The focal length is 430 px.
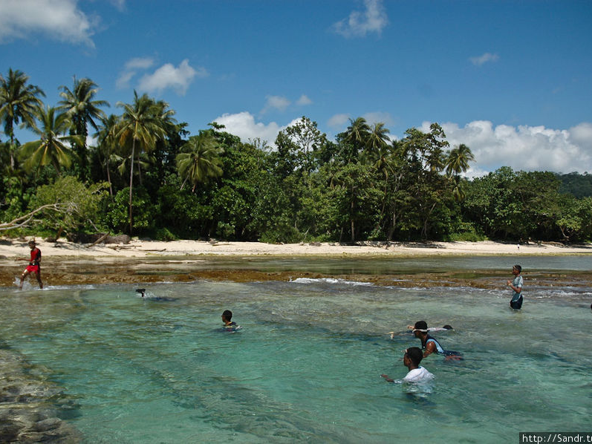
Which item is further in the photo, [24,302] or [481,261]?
[481,261]

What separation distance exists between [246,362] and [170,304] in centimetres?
661

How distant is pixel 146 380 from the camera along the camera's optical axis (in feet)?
25.1

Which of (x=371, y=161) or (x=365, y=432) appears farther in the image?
(x=371, y=161)

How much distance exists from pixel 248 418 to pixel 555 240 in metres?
66.2

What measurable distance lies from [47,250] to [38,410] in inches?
1134

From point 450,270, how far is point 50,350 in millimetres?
23053

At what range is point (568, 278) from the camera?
882 inches

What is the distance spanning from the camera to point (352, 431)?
5815mm

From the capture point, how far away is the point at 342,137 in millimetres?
62537

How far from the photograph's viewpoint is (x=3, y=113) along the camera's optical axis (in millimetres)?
38496

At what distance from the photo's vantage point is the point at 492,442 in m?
5.51

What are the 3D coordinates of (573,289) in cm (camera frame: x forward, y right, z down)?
(1815, 1198, 294)

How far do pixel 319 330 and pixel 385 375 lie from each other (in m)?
3.54

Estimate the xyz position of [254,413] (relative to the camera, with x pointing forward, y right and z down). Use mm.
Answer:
(6389, -619, 2857)

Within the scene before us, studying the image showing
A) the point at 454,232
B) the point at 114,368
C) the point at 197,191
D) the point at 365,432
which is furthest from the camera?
the point at 454,232

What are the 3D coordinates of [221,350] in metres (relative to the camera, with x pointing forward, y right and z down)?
(9.48, -1.64, 2.85)

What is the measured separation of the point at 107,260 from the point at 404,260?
22718mm

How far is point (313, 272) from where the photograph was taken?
24607mm

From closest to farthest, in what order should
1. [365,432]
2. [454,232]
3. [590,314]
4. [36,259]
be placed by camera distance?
[365,432]
[590,314]
[36,259]
[454,232]

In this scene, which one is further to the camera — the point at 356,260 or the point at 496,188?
the point at 496,188

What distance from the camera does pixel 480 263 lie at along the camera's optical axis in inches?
1334

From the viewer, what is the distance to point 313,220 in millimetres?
47654
